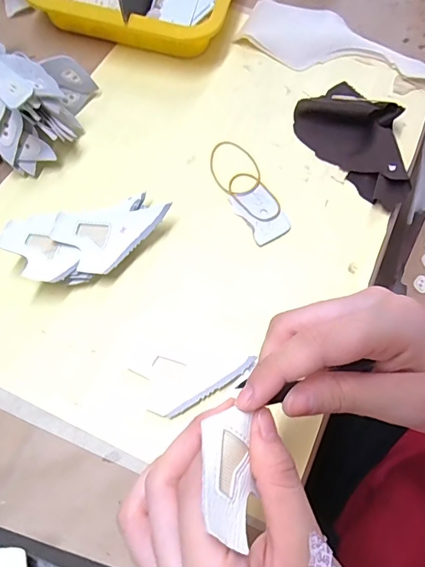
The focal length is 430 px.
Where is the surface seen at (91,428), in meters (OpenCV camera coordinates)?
(-0.083, 0.100, 0.295)

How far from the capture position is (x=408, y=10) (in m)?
0.483

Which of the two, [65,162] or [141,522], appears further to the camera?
[65,162]

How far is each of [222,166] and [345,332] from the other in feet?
0.792

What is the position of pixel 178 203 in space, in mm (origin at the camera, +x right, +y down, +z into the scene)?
(-29, -68, 365)

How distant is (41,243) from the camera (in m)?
0.323

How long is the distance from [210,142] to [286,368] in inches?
10.65

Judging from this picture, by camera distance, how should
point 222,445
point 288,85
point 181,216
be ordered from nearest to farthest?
point 222,445 < point 181,216 < point 288,85

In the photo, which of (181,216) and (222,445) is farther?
(181,216)

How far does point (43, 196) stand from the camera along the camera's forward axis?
1.194 ft

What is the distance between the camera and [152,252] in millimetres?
349

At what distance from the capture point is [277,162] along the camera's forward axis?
0.391 m

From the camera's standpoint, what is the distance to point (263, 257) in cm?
35.3

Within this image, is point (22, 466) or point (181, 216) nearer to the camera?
point (22, 466)

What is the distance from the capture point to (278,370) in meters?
0.181

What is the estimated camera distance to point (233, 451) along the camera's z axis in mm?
177

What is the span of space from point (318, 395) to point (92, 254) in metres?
0.208

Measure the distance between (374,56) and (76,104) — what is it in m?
0.308

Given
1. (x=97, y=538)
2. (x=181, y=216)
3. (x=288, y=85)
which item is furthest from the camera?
(x=288, y=85)

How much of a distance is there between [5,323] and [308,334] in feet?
0.795

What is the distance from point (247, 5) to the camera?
473mm

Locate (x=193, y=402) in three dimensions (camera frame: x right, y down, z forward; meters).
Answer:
(-0.013, 0.084, 0.303)

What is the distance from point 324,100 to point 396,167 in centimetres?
10.1
